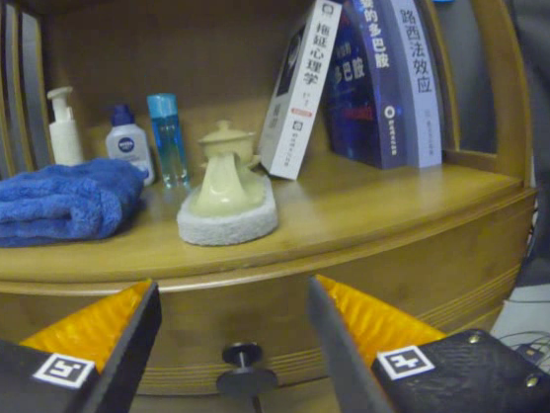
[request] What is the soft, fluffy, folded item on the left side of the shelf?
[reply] A towel
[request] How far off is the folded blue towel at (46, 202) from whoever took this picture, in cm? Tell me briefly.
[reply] Estimated at 20.5 centimeters.
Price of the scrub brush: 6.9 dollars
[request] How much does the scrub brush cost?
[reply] 6.9 dollars
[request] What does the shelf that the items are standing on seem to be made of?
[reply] Wood
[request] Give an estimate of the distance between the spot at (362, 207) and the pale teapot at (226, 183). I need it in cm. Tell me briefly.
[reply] Straight line: 10.7 centimeters.
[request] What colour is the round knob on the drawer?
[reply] Black
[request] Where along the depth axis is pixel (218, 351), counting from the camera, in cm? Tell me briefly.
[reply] Maybe 19.2 centimeters.
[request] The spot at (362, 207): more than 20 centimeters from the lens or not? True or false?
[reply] true
